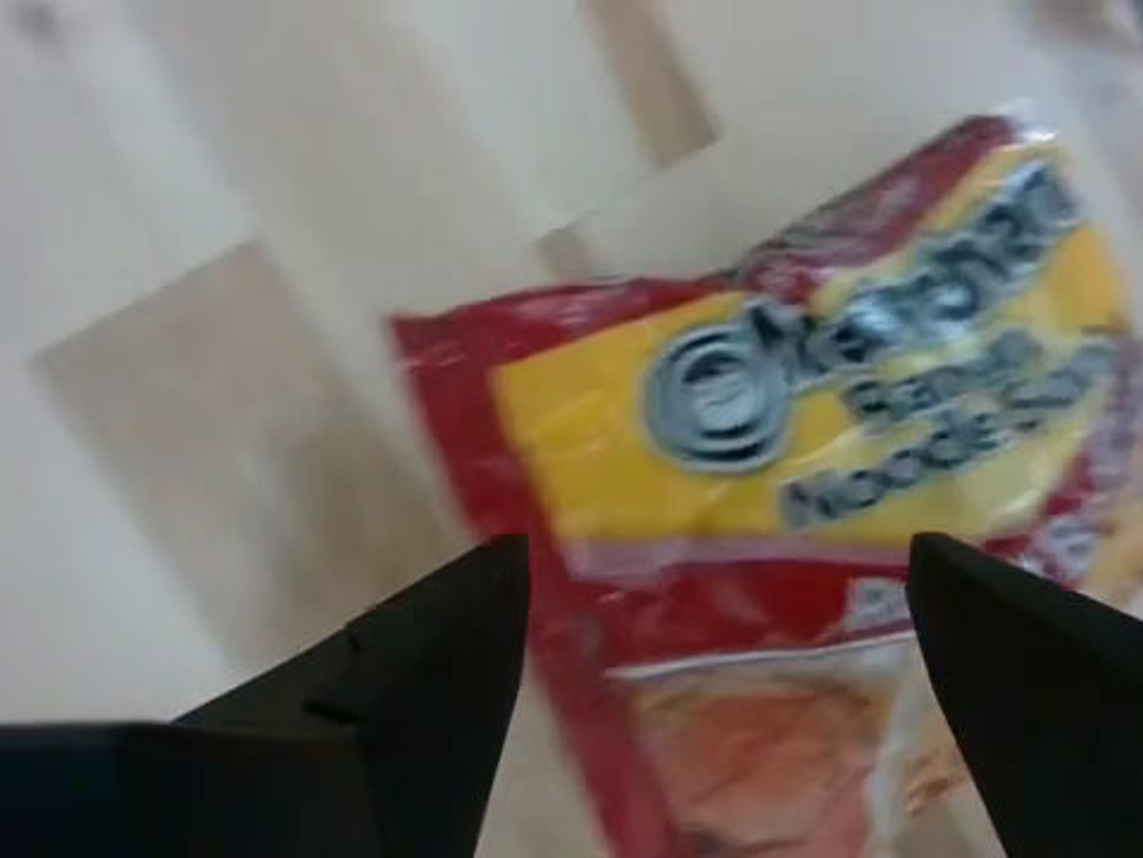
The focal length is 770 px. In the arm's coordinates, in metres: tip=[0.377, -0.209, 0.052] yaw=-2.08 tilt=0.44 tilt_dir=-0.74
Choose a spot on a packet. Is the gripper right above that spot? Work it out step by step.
Packet: at (837, 515)
Spot straight below the gripper: (721, 568)
Gap right in the image ≈ 0.017 m
Gap up in the image ≈ 0.007 m
Image right, in the arm's axes = (cos(yaw), sin(yaw)) = (cos(-2.08), sin(-2.08)) = (-0.487, -0.873)
Image up, in the arm's axes = (-sin(yaw), cos(yaw)) = (0.873, -0.487)
Move = gap right · image right + gap up · image up = 0.017 · (-0.487, -0.873) + 0.007 · (0.873, -0.487) = (-0.002, -0.018) m
New position = tip + move = (0.377, -0.209) + (-0.002, -0.018) = (0.375, -0.227) m
Length of the move = √((-0.002)² + (-0.018)²) = 0.018 m
Lined up (within 0.02 m)? 0.018 < 0.02, so yes
